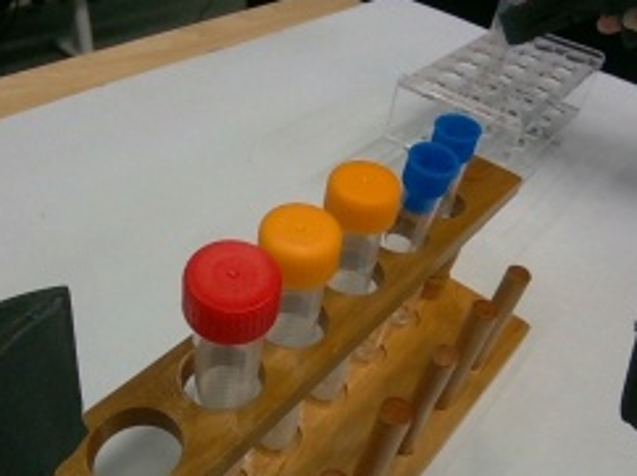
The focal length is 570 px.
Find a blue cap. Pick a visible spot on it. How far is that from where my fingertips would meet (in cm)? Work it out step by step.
Where the fingertips would meet: at (346, 327), depth ≈ 11.4 cm
Blue cap: at (430, 169), depth ≈ 18.6 cm
Ahead = object depth - fingertip depth = 18.6 - 11.4 = 7.2 cm
Right of the fingertips ≈ 3.4 cm
Down from the fingertips ≈ -4.7 cm
Distance = sqrt(ahead^2 + right^2 + down^2) = sqrt(7.2^2 + 3.4^2 + (-4.7)^2) = 9.2 cm
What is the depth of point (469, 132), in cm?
19.5
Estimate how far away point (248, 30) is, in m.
0.60
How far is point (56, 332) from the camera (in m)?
0.08
